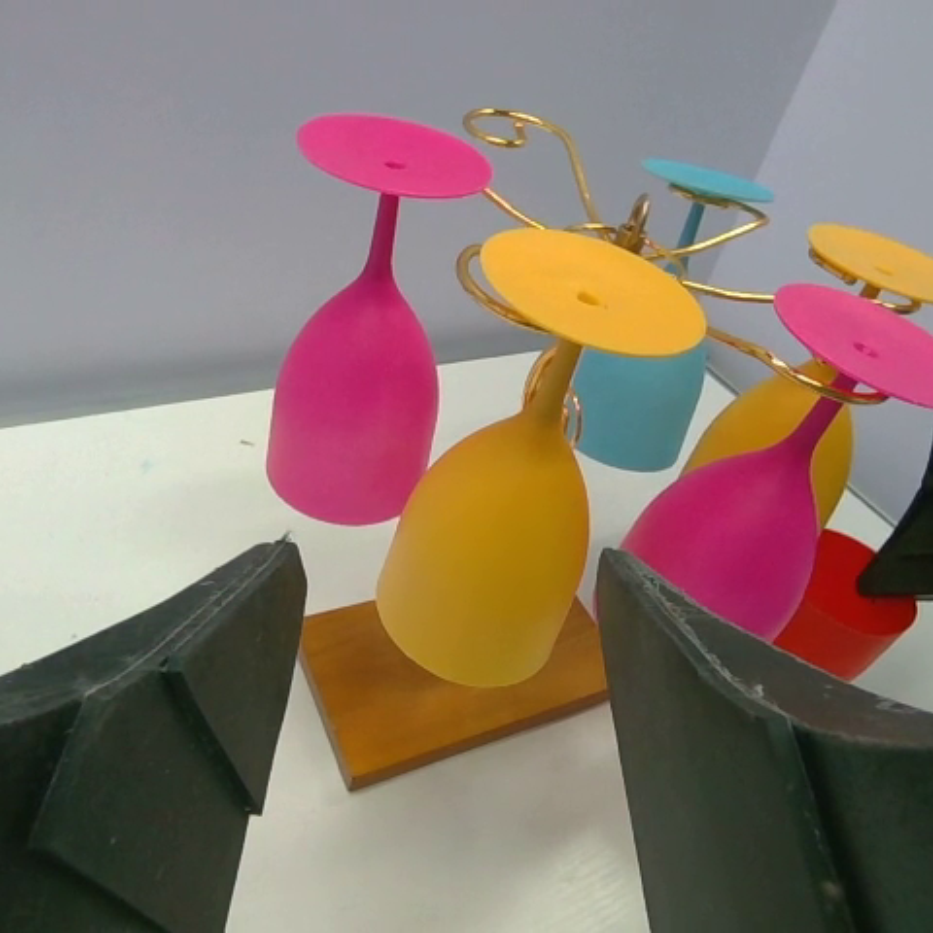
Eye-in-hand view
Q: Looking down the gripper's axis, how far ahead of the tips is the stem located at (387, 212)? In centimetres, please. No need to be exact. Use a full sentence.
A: Along the tool axis, the stem located at (387, 212) sits beyond the tool tip by 19 centimetres.
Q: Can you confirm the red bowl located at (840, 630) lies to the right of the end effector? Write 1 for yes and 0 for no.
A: 1
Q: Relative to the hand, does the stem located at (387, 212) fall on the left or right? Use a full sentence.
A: Relative to the end effector, the stem located at (387, 212) falls on the left.
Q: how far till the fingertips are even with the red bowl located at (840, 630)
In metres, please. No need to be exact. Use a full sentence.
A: In the gripper's forward direction, the gap from the tips to the red bowl located at (840, 630) measures 0.12 metres.
